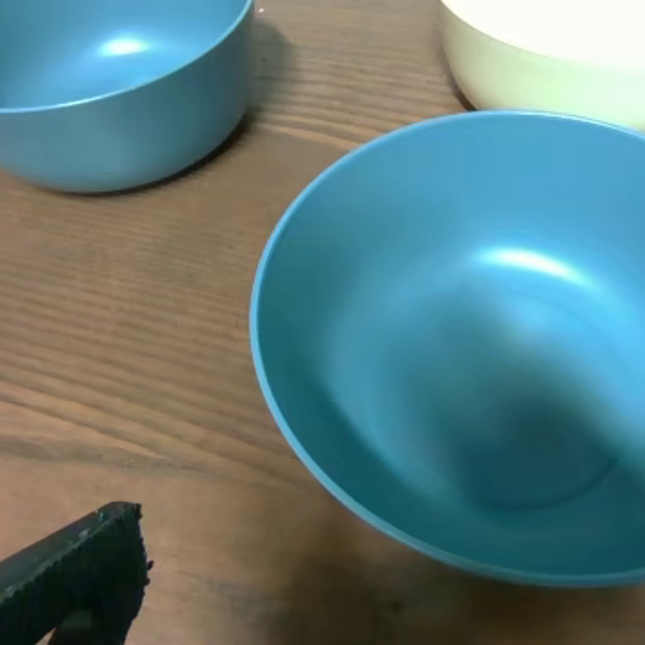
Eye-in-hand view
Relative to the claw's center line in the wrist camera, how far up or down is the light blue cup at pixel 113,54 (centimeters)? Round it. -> It's 6 cm up.
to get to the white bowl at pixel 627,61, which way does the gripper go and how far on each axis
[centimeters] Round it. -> Move 9 cm right, 6 cm up and 19 cm forward.
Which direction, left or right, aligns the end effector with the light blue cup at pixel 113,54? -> My answer: left.
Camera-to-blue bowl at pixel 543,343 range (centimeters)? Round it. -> I'd say 23 cm.
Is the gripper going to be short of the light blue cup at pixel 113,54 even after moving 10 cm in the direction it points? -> yes
